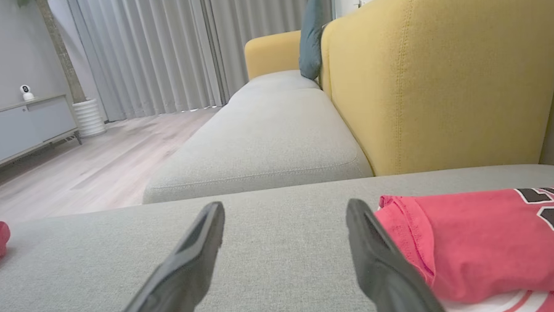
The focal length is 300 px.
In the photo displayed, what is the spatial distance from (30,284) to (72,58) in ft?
13.16

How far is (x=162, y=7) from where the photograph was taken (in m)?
3.63

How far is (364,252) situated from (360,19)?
87.2 centimetres

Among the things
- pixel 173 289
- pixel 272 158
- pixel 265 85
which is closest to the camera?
pixel 173 289

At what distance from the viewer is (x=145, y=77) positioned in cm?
389.7

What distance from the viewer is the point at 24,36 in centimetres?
298.7

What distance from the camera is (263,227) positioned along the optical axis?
382 millimetres

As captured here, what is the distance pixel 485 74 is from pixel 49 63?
12.888 ft

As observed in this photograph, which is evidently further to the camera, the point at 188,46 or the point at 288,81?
the point at 188,46

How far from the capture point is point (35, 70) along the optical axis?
3041mm

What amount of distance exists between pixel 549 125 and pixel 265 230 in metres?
0.60

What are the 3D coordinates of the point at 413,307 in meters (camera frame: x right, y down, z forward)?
(0.030, 0.034, 0.063)

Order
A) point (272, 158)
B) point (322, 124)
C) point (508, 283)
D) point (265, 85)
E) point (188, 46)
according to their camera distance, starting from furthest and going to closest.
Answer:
point (188, 46)
point (265, 85)
point (322, 124)
point (272, 158)
point (508, 283)

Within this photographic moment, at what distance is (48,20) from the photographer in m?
3.08

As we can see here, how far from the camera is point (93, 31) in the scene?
12.303ft

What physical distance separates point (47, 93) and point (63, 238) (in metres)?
3.44

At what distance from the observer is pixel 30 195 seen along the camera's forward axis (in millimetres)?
1837

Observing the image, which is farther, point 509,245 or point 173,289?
point 509,245

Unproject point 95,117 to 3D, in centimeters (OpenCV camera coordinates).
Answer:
(-195.4, -40.9, 332.0)

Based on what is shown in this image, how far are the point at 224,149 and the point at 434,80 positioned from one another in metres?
0.50

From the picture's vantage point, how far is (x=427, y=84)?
550 millimetres

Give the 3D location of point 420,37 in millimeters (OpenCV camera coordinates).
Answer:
(246, -203, 535)

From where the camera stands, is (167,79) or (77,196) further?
(167,79)
